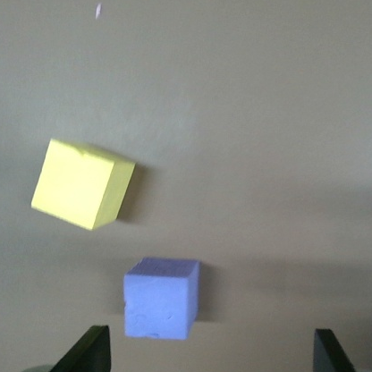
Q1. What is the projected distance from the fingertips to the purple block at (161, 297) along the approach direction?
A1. 15.1 centimeters

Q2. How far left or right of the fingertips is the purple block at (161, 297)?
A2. left: 5.7 centimeters

